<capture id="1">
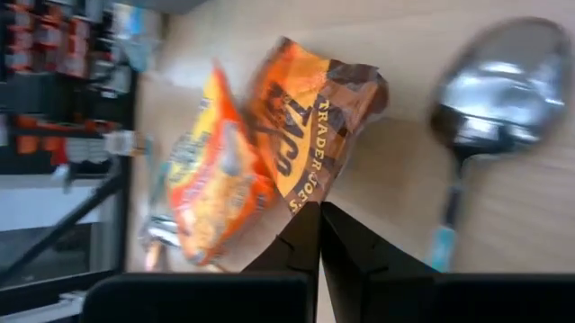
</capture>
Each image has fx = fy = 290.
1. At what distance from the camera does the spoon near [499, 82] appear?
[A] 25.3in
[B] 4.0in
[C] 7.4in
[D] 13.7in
B
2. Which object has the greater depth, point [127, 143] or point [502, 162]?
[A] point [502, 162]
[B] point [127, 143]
B
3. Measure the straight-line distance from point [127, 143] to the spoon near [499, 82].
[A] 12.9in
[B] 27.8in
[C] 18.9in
C
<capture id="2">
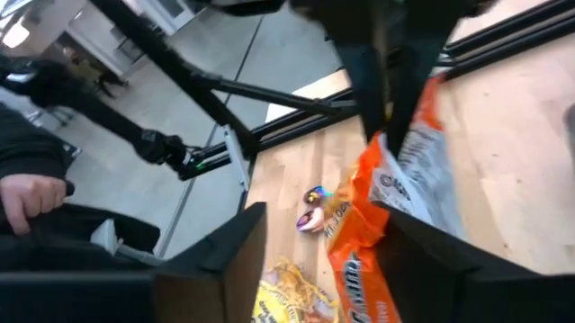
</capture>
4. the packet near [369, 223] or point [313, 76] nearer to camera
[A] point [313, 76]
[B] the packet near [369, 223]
B
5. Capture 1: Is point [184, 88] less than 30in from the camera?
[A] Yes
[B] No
A
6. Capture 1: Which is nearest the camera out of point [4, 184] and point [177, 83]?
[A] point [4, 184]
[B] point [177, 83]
B
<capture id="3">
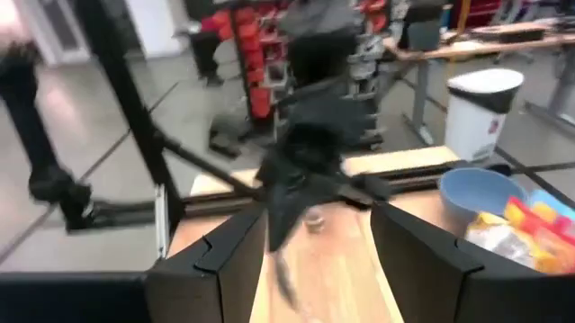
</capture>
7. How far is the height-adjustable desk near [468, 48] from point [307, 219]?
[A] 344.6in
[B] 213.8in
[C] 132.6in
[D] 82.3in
D
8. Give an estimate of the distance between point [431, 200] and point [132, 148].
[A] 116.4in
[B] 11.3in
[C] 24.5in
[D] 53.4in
A
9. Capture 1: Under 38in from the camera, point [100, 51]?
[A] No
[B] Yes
A
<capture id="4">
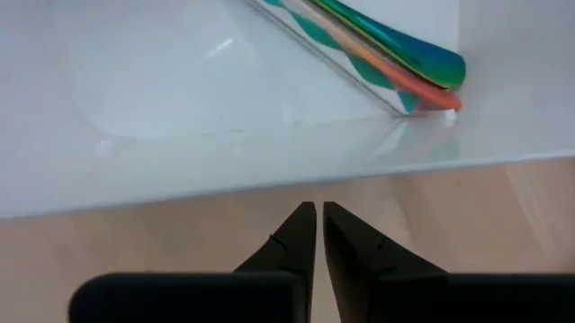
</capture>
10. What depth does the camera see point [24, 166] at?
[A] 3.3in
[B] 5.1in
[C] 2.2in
B
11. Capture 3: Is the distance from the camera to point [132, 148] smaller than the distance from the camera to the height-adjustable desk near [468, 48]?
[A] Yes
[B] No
B
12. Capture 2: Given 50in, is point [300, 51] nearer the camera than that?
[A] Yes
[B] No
B
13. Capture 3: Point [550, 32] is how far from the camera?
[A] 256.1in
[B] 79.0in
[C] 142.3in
B
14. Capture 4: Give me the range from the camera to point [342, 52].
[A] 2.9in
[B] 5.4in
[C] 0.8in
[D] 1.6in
B
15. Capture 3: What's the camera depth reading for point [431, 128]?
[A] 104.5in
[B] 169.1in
A
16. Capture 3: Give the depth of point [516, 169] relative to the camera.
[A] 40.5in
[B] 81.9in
B
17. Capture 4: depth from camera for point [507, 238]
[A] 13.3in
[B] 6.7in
B
